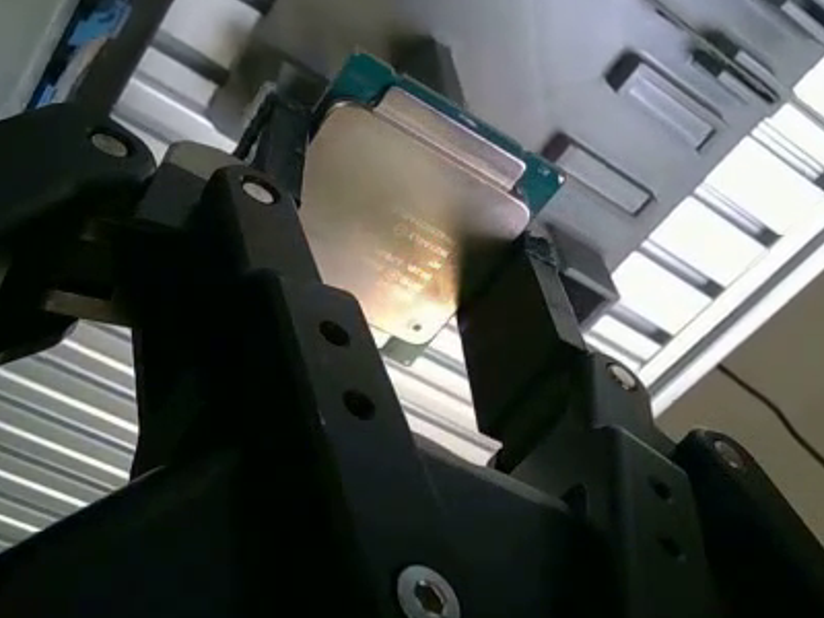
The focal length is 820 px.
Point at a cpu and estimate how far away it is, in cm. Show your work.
Position in the image: (410, 219)
Edge pixels: (312, 126), (464, 252)
Size in pixels = sqrt((464 - 312)^2 + (252 - 126)^2) = 197 px
Real size ≈ 3.5 cm
Distance from the camera = focal length * real size / size in pixels = 820 * 3.5 / 197 = 14.6 cm
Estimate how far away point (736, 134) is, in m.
0.384
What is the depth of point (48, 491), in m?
0.506
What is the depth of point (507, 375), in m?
0.132
